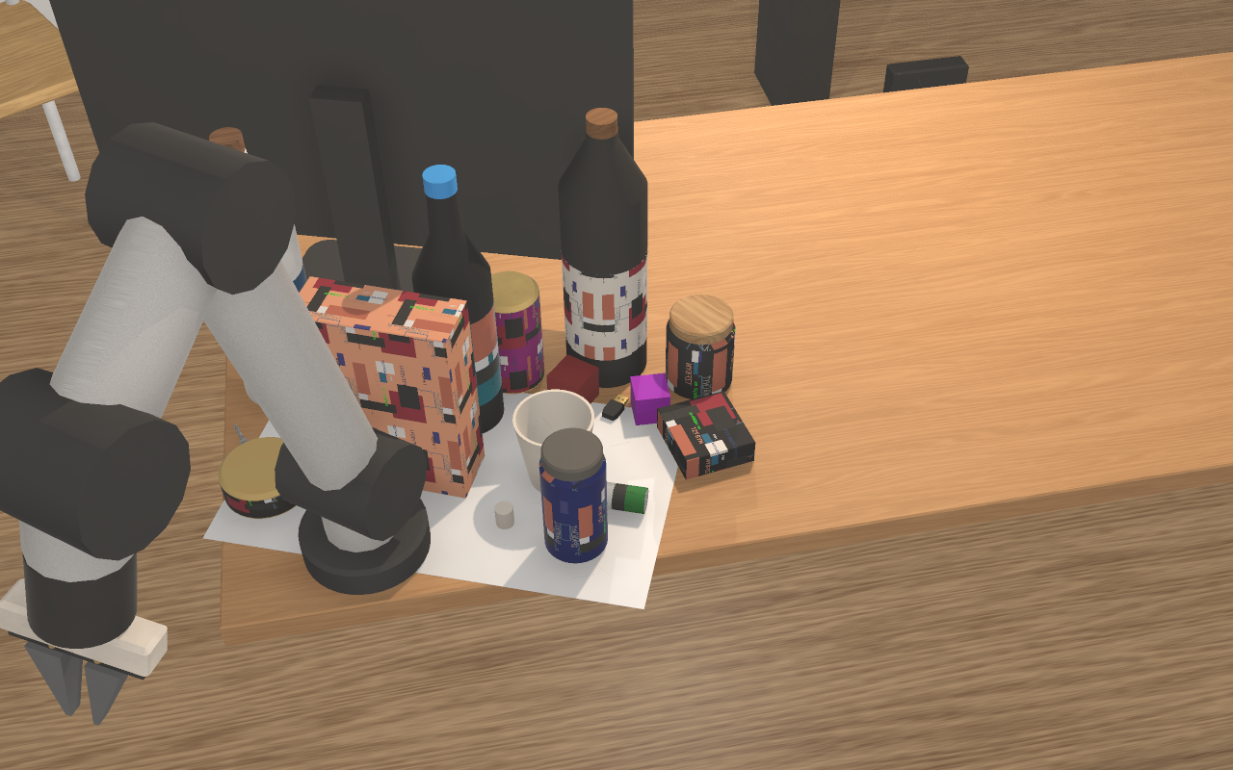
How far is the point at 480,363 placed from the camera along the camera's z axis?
131.6 cm

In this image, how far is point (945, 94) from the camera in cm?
185.1

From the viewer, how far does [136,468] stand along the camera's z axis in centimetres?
80.8

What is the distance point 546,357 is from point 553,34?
0.363m

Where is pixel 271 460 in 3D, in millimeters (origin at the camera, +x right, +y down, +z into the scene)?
(-340, 74, 1308)

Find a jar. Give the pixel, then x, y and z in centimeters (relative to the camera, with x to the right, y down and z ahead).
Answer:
[699, 346], at (8.5, -3.9, 135.7)

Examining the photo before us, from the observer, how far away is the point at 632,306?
1.363 m

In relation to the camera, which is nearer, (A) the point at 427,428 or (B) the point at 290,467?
(B) the point at 290,467

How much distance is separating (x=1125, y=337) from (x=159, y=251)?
106.6 cm

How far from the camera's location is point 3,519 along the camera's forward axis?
7.924ft

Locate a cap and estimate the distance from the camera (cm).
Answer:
[504, 515], 127.2 cm

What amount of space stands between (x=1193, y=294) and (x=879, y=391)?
416 mm

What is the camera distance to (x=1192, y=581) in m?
2.283

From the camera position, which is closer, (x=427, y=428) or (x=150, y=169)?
(x=150, y=169)

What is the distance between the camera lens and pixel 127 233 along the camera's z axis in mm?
859

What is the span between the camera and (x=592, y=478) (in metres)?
1.180

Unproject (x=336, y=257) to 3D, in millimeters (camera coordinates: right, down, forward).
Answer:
(-334, -152, 1583)

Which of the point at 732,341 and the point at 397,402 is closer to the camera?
the point at 397,402

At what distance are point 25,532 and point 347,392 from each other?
0.311 metres
